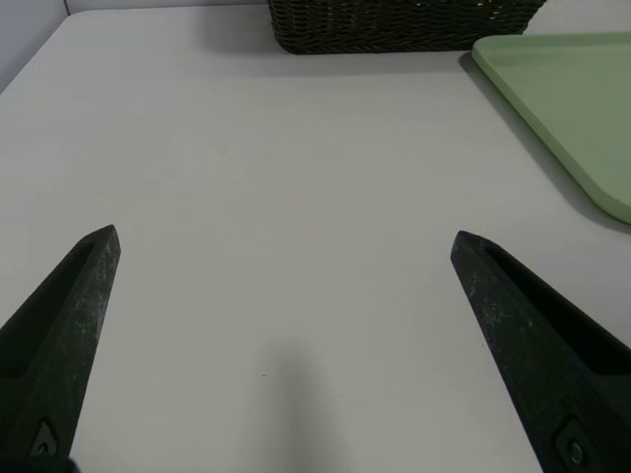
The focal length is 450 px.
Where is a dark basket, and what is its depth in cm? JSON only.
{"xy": [397, 27], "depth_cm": 41.1}
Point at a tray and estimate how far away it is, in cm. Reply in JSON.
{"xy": [607, 112], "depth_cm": 33.5}
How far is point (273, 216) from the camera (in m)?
0.266
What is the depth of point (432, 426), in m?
0.174
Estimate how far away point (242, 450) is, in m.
0.170
